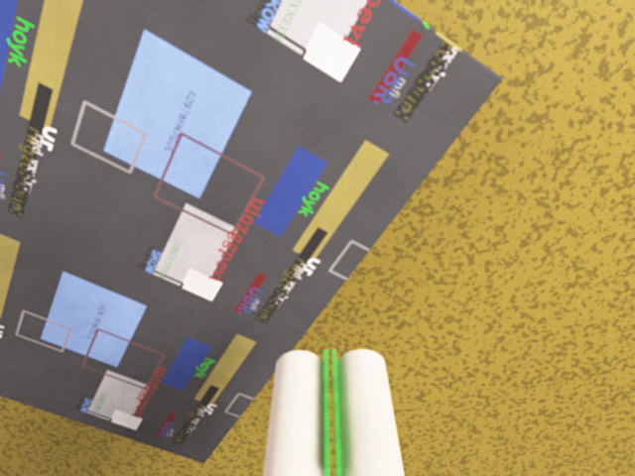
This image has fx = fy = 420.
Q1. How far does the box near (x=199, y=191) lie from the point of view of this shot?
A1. 0.151 m.

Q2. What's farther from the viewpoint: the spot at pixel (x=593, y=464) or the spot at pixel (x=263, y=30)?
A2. The spot at pixel (x=593, y=464).

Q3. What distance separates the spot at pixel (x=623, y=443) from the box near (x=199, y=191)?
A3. 0.347 m.

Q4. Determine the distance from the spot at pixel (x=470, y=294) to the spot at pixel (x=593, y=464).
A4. 0.203 m.

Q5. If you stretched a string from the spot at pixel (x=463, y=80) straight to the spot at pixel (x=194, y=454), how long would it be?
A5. 0.227 m.

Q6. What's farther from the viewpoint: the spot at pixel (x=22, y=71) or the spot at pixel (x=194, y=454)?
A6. The spot at pixel (x=194, y=454).

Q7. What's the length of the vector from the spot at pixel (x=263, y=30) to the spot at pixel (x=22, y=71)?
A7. 0.077 m.

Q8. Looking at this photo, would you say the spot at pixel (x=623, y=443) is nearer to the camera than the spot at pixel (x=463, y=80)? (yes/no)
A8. No.

